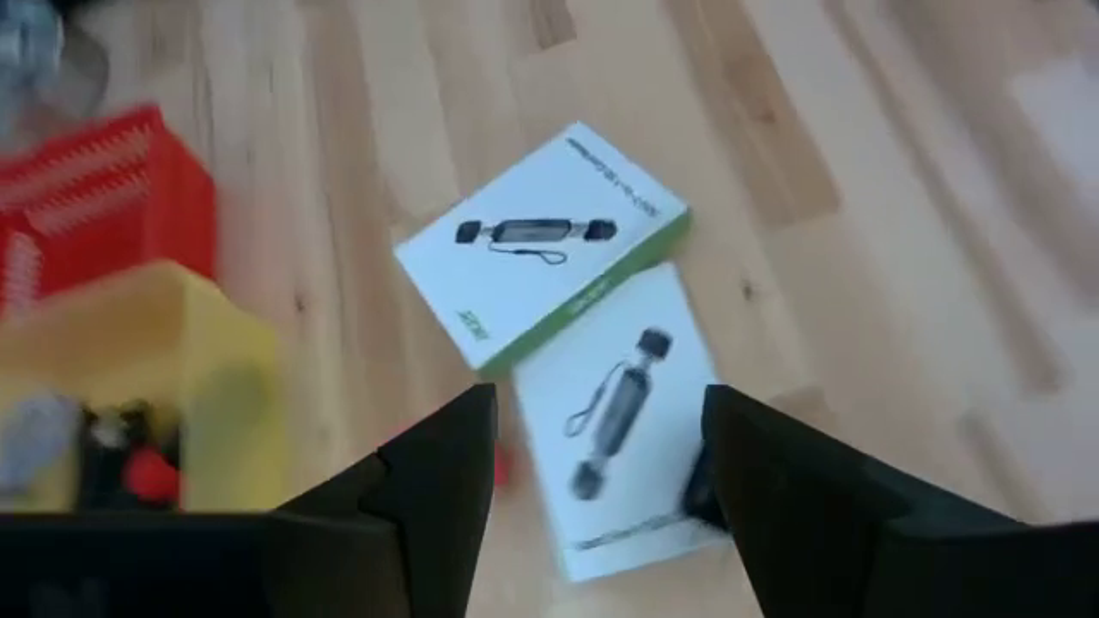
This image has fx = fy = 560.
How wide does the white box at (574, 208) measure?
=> Approximately 11.5 cm.
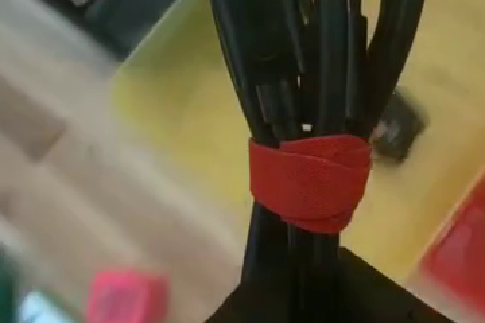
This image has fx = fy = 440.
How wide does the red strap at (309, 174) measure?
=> Approximately 2.3 cm.
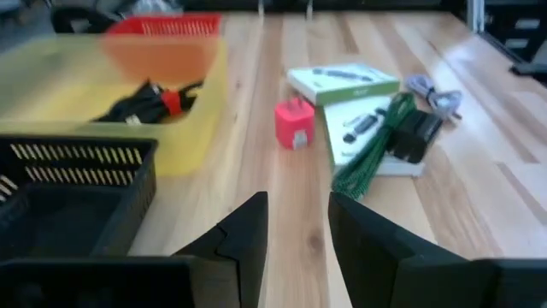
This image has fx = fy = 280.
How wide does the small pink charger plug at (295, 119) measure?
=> Approximately 3.9 cm.
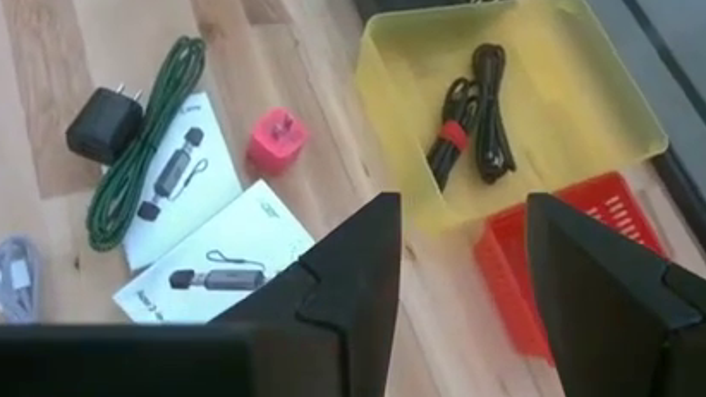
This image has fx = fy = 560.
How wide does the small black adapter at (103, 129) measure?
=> Approximately 3.5 cm.
